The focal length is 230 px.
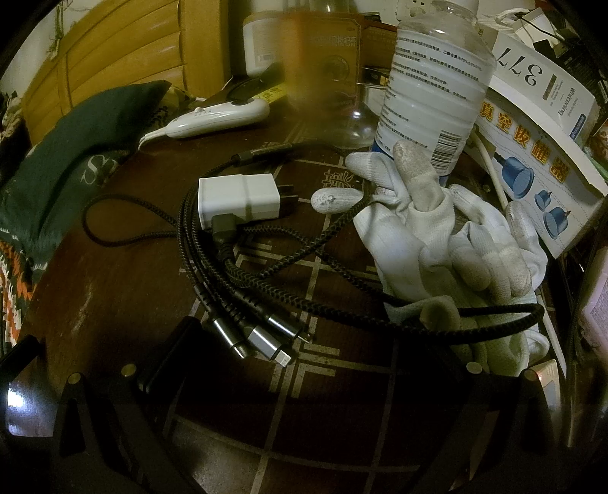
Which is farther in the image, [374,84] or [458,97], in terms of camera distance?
[374,84]

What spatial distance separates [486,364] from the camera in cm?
10.3

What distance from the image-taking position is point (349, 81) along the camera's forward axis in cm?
26.6

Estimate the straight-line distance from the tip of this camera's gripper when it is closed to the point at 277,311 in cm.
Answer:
2.0

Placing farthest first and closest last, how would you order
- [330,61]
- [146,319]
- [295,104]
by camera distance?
1. [295,104]
2. [330,61]
3. [146,319]

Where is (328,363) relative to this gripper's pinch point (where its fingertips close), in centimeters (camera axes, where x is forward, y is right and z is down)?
(-0.5, 1.3, 2.6)

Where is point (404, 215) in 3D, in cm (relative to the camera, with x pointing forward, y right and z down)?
(15.8, 7.2, -2.8)

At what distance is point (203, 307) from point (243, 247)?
2.11 inches

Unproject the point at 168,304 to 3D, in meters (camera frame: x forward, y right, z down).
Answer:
(0.140, -0.093, 0.035)

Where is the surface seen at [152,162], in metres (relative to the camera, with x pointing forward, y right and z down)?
(0.249, -0.201, -0.121)

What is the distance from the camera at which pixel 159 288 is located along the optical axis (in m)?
0.146

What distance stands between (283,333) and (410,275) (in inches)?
3.24

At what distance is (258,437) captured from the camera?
96 millimetres

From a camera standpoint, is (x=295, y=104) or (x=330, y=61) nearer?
(x=330, y=61)

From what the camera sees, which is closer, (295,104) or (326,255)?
(326,255)

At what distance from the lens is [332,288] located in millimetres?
154

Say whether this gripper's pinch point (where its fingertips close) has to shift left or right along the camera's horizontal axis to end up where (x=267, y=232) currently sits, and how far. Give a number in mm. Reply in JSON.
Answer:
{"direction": "left", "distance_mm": 29}

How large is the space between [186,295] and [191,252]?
0.030 meters

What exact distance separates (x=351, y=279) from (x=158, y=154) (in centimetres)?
29.9

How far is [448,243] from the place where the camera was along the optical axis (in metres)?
0.137

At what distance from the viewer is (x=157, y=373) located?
69 millimetres

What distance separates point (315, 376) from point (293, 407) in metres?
0.022

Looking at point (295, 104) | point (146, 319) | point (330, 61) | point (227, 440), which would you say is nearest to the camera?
point (227, 440)

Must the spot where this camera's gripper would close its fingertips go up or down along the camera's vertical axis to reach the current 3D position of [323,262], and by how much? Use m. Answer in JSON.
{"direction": "up", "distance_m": 0.031}

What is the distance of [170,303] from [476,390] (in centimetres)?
17.6

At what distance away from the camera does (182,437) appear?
0.296ft

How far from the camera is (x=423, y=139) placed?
146 millimetres
